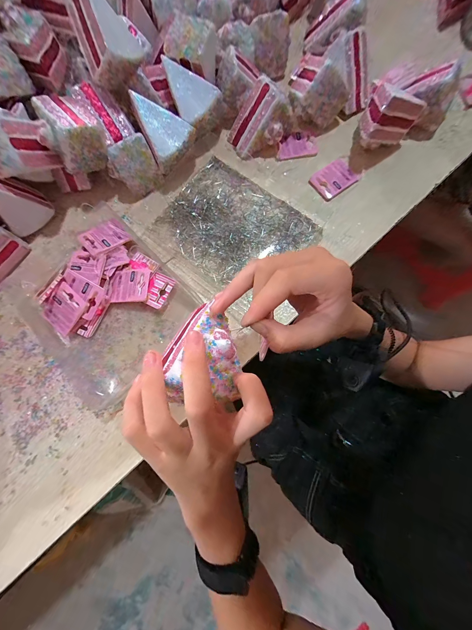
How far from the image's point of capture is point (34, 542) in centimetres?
27.4

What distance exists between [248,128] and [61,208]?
1.000 ft

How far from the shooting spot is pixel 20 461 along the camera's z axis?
29.3cm

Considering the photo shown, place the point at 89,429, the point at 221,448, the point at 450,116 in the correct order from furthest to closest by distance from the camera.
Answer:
the point at 450,116, the point at 89,429, the point at 221,448

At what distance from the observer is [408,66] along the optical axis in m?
0.341

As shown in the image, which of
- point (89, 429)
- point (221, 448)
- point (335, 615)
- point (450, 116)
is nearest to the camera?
point (221, 448)

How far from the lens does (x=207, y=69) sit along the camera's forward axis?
12.82 inches

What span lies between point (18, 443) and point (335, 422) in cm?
41.7

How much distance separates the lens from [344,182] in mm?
348

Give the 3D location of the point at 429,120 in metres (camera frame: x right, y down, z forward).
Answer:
(0.273, -0.275, 0.343)

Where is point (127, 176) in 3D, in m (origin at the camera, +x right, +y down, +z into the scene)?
(-0.148, -0.189, 0.329)

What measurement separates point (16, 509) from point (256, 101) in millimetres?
589

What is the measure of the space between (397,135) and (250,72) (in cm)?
22.1

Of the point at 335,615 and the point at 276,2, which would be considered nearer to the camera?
the point at 276,2

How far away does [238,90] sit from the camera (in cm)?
34.1

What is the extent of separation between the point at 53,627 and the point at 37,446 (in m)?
1.314

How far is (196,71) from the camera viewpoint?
1.056 feet

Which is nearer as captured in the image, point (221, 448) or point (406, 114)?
point (221, 448)

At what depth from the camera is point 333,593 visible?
0.823m

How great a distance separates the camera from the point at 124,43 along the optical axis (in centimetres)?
31.5

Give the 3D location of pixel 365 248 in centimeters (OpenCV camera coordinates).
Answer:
(17.6, -9.2, 33.1)

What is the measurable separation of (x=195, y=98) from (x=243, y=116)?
0.069m

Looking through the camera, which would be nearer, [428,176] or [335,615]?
[428,176]
